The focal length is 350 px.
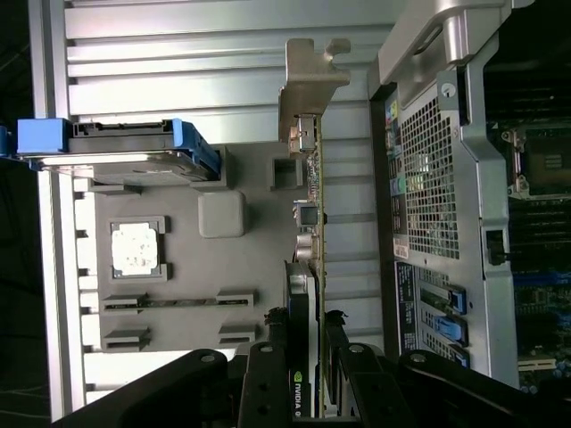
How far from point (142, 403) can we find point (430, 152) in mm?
241

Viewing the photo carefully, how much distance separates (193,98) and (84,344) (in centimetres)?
28.0

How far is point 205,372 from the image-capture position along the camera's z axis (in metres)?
0.095

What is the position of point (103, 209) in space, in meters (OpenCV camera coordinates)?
(-0.183, -0.009, 0.353)

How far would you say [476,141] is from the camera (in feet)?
0.689

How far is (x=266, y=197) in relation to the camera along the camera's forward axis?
0.360 m

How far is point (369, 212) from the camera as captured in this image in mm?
366

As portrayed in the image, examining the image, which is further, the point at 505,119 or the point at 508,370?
the point at 505,119

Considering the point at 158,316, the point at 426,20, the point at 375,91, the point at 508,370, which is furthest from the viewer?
the point at 158,316

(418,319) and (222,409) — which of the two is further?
(418,319)

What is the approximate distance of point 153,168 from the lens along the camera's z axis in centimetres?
23.9

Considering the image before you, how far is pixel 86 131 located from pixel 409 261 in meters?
0.266

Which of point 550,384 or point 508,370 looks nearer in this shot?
point 508,370

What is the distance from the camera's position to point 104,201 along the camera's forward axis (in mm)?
353

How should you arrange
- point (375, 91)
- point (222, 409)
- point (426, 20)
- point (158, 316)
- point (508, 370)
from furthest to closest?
point (158, 316)
point (375, 91)
point (426, 20)
point (508, 370)
point (222, 409)

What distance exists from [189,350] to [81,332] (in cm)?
11.6

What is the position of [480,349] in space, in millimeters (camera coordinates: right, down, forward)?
(115, 77, 204)

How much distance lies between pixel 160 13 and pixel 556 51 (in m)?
0.381

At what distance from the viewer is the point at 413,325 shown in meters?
0.345

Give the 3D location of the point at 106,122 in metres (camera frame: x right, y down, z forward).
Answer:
(-0.186, -0.100, 0.365)

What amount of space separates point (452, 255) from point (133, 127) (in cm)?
21.9

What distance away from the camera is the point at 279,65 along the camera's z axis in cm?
36.5

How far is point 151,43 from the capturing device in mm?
364
